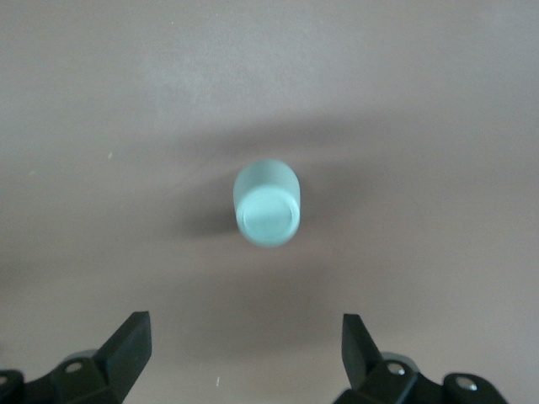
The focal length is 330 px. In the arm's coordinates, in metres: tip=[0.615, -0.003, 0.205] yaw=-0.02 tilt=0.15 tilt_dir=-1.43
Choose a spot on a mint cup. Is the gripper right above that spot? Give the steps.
Mint cup: pixel (266, 185)
Going straight down, the gripper lands at: (254, 233)
Offset right in the picture ≈ 0.012 m
Offset up in the picture ≈ 0.039 m
Picture right, in the arm's axes = (cos(yaw), sin(yaw)) = (cos(-0.02), sin(-0.02)) = (1.000, -0.020)
Picture up, in the arm's axes = (-sin(yaw), cos(yaw)) = (0.020, 1.000)
Move = offset right × picture right + offset up × picture up = 0.012 × (1.000, -0.020) + 0.039 × (0.020, 1.000) = (0.013, 0.039) m
Goal = tip + move = (0.615, -0.003) + (0.013, 0.039) = (0.628, 0.036) m
Length of the move = √(0.013² + 0.039²) = 0.041 m
Lined up (within 0.02 m)? 0.041 ≥ 0.02, so no
